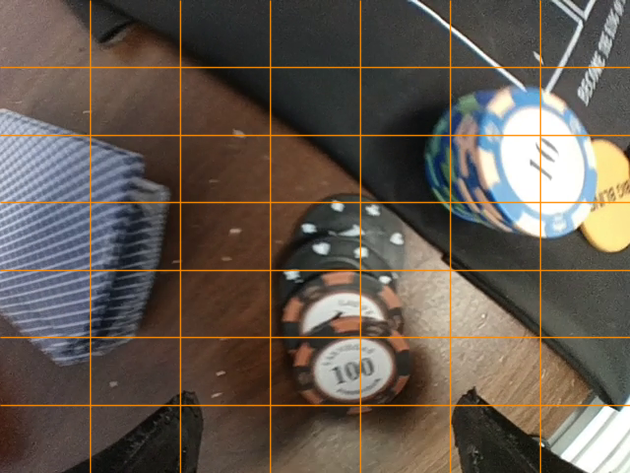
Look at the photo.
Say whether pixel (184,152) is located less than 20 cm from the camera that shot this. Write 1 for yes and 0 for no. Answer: 1
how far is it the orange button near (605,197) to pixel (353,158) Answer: Looks like 11.0 cm.
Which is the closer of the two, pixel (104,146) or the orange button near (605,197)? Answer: Pixel (104,146) sits closer.
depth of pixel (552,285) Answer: The camera is 10.5 cm from pixel (552,285).
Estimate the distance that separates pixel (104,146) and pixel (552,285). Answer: About 16.2 cm apart.
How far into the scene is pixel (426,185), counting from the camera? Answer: I'd estimate 10.9 cm.
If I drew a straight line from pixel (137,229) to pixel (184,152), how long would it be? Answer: The distance is about 3.4 cm.
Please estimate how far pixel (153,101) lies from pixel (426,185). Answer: About 10.8 cm, straight-line.
